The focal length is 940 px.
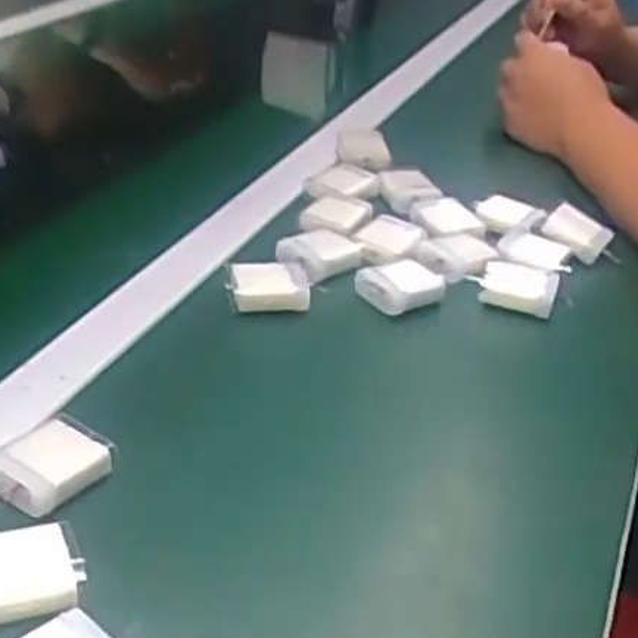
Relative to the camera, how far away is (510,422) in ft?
2.41

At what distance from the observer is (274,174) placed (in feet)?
2.59

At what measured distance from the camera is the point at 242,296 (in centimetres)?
60.1

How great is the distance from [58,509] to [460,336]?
13.28 inches

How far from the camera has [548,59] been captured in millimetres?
918

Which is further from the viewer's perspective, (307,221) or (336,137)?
(336,137)

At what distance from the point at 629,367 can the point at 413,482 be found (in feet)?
0.62

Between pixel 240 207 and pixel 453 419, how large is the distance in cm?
23.4

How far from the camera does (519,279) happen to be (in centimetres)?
66.1

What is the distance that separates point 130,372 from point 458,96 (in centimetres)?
66.0

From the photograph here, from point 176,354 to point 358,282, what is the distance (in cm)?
14.6

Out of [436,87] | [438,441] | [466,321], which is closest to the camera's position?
[466,321]

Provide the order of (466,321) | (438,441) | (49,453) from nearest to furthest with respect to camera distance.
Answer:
(49,453) < (466,321) < (438,441)

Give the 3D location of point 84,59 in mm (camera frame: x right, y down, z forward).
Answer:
(-421, -463, 1722)

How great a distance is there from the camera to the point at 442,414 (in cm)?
71.8

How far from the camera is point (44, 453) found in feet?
1.45

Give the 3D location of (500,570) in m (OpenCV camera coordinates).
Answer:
(0.156, 0.217, 0.793)

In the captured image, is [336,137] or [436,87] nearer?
[336,137]

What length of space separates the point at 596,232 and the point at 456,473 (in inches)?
8.50

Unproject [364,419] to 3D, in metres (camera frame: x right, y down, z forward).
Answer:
(0.034, 0.074, 0.690)

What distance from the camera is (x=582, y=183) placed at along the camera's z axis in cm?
86.8

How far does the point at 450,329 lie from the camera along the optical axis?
2.173 ft

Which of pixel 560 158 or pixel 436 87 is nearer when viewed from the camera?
pixel 560 158
